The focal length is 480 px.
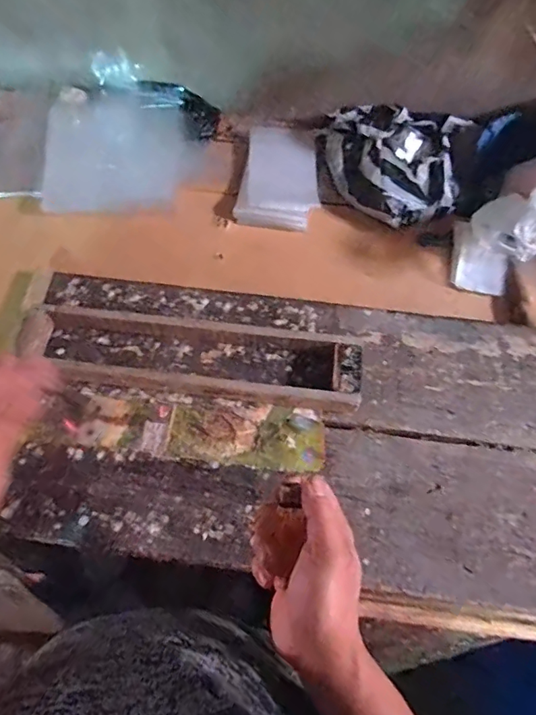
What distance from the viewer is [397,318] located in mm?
670

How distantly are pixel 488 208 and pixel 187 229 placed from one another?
45.7 centimetres

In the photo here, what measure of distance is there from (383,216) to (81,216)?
47.2cm

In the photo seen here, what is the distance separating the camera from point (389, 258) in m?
0.745

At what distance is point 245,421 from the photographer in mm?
598

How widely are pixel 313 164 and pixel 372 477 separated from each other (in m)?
0.517

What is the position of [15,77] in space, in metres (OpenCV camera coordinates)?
(-0.449, -0.498, 0.814)

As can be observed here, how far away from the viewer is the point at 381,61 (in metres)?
0.750

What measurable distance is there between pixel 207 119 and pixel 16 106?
349 millimetres

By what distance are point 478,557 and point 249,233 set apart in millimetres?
533

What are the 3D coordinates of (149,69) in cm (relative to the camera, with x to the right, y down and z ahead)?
(-20.7, -50.2, 80.7)

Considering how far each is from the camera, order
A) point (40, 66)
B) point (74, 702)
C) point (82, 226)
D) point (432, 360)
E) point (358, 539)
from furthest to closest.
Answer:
1. point (40, 66)
2. point (82, 226)
3. point (432, 360)
4. point (358, 539)
5. point (74, 702)

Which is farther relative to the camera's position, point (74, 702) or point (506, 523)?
point (506, 523)

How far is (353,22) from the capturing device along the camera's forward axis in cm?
70.3

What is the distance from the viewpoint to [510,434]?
0.609m

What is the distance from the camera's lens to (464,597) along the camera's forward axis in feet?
1.791

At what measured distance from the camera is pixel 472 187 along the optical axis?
2.696 feet

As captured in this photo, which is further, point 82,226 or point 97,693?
point 82,226

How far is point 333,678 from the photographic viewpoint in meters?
0.334

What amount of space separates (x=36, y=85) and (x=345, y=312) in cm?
68.6

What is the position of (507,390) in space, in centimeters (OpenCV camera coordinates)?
(30.5, 4.0, 63.1)

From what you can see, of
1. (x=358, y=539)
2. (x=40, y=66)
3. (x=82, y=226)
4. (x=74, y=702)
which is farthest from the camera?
(x=40, y=66)

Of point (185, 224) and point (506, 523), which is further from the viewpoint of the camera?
point (185, 224)
